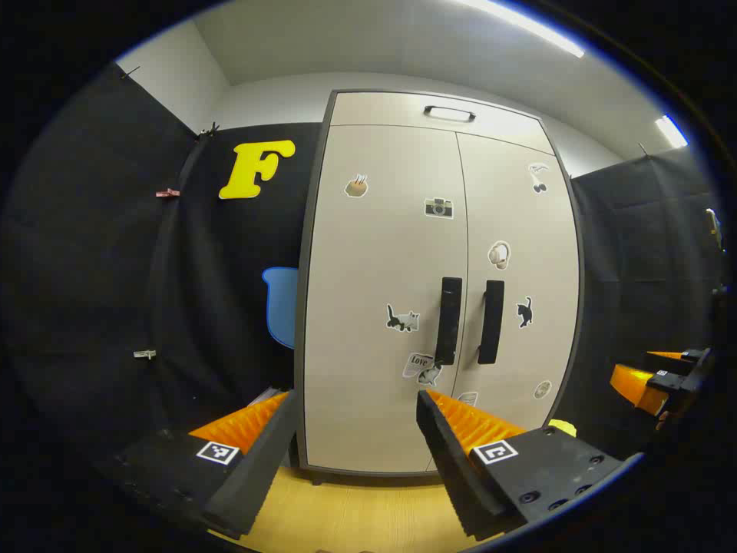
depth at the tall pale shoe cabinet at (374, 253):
37.9 cm
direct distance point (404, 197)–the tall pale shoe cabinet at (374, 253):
11.9 cm
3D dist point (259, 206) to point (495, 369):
90.1 cm
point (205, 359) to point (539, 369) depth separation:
39.4 cm
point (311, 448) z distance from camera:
35.6 cm
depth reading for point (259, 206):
80.4 cm
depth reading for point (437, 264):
37.3 cm
